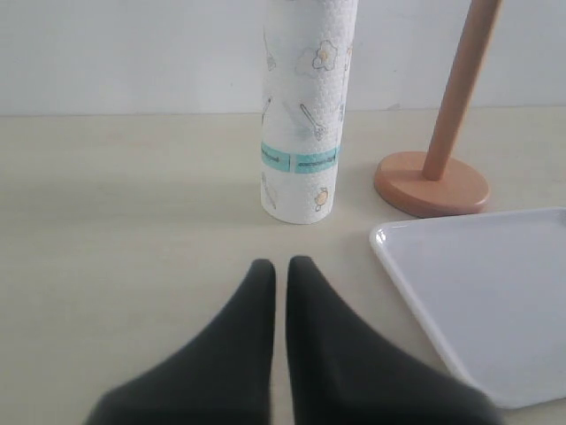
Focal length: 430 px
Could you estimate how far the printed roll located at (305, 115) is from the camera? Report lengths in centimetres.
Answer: Its depth is about 38.4 cm.
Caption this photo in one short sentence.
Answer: A printed paper towel roll stands on a table near a brown stand and a pale tray.
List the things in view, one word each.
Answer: Roll, stand, tray, table, gripper
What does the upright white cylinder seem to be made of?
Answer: Paper
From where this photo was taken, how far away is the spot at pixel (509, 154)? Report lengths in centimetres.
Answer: It's 61.0 cm away.
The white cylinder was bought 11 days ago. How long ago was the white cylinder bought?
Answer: 11 days ago
